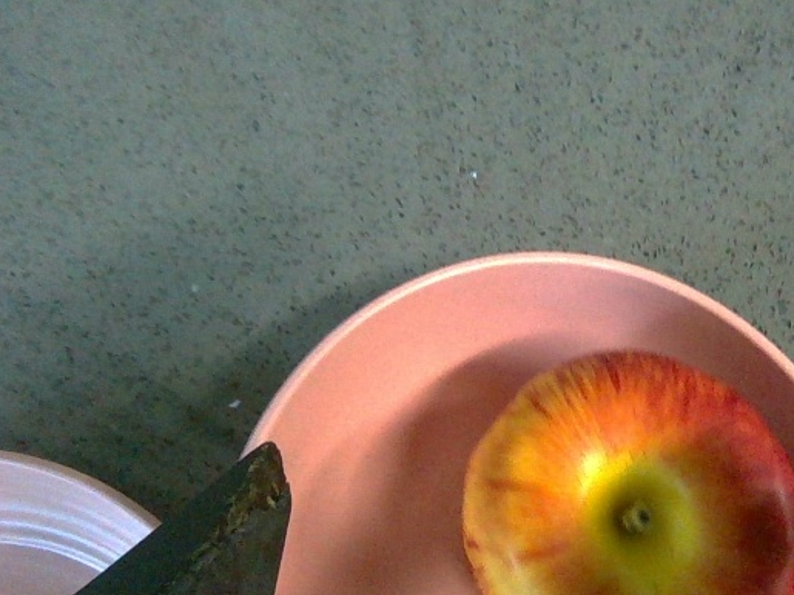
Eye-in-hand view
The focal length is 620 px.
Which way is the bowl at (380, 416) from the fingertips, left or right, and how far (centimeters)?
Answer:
3.3 centimeters left
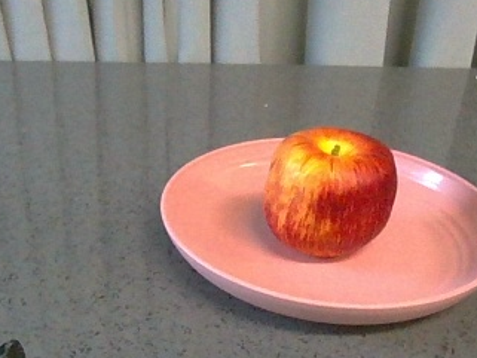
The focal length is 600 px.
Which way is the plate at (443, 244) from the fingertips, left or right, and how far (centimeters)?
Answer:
12.5 centimeters right
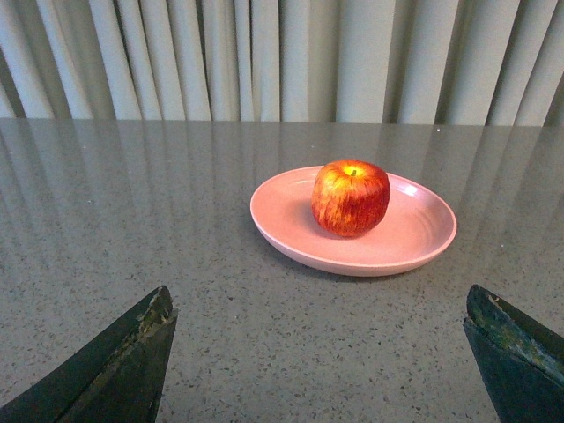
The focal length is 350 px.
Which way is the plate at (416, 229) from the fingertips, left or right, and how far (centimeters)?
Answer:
12.3 centimeters right
